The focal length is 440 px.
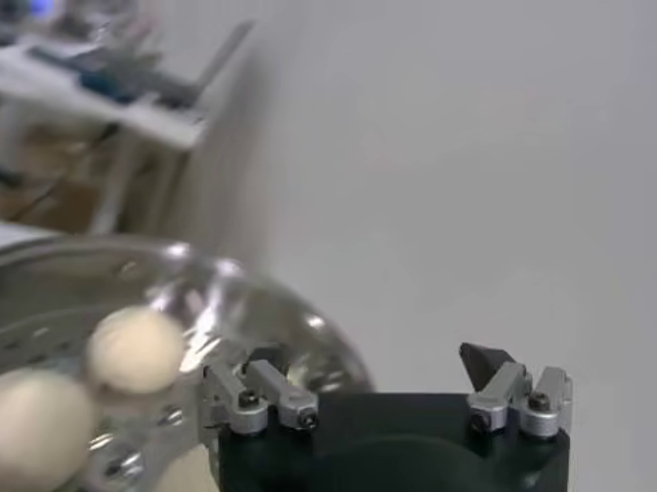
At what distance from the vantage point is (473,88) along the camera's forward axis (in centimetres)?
57.3

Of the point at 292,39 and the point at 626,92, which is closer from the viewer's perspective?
the point at 626,92

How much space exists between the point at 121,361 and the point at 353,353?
7.32 inches

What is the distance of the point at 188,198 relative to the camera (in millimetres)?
1571

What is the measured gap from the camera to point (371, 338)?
0.652 metres

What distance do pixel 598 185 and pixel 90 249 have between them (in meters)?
0.474

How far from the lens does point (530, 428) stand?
0.141 meters

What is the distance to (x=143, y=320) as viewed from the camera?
1.204 ft

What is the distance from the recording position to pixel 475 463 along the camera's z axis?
0.402ft

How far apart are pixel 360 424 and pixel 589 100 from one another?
44.7 centimetres

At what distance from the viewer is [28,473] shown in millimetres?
245

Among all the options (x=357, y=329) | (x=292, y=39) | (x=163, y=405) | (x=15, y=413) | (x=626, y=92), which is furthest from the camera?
(x=292, y=39)

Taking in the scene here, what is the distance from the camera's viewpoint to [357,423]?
0.472 ft

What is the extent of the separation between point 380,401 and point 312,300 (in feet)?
2.141

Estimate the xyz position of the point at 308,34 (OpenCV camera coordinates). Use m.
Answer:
(-0.045, -0.494, 1.026)

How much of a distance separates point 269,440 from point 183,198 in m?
1.554

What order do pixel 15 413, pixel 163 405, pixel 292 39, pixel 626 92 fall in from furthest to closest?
pixel 292 39 > pixel 626 92 > pixel 163 405 > pixel 15 413

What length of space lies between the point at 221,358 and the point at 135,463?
0.135 m

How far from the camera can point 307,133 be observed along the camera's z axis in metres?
0.936

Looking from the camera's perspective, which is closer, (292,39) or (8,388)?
(8,388)

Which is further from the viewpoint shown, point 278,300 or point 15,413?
point 278,300

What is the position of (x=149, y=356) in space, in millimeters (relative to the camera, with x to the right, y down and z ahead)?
(-139, 86, 350)

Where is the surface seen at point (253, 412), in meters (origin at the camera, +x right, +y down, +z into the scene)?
(-0.024, 0.053, 0.141)
